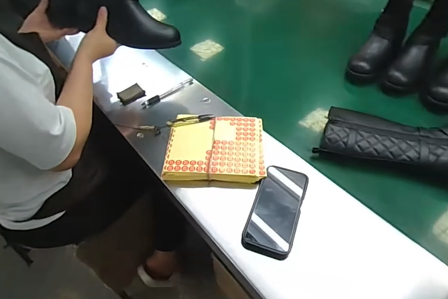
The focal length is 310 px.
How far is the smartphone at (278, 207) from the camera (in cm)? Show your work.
Opposite edges: (288, 169), (262, 254)
Actual span parallel to the image plane ≈ 15.4 cm
Span in pixels = √((288 − 262)² + (254 − 169)²) = 89 px
Distance from the camera = focal length × actual span ÷ span in pixels = 310 × 15.4 ÷ 89 = 53.6 cm
